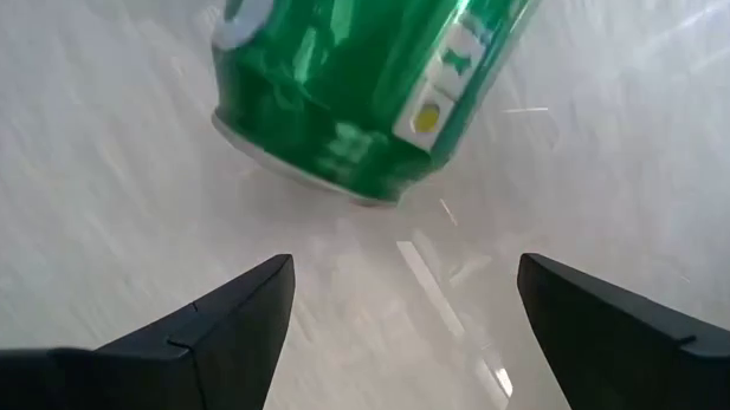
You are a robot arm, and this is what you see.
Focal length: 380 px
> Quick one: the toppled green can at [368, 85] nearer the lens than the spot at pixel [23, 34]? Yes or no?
Yes.
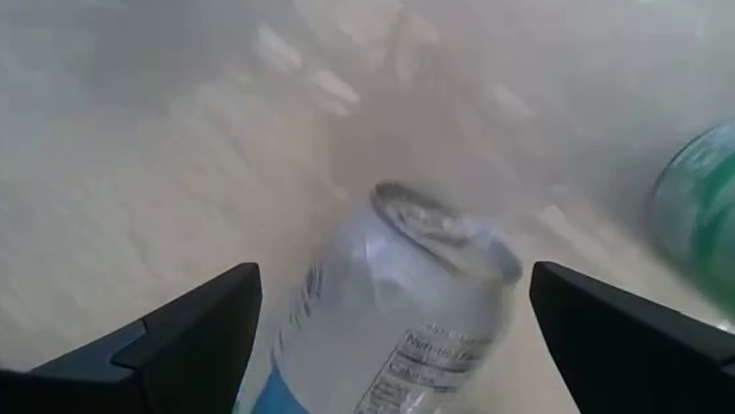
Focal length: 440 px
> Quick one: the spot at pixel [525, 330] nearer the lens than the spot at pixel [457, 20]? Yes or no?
No.
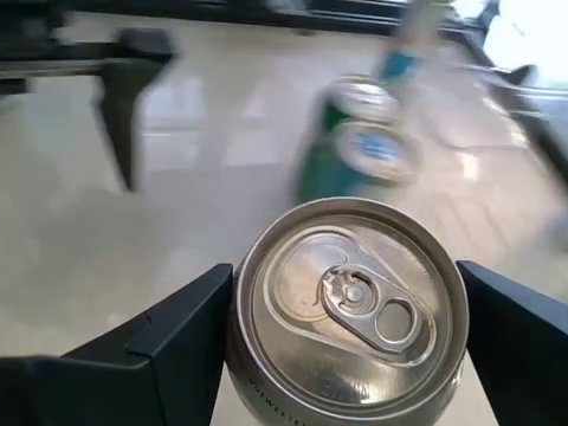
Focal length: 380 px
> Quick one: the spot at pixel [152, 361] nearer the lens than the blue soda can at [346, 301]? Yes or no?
Yes.
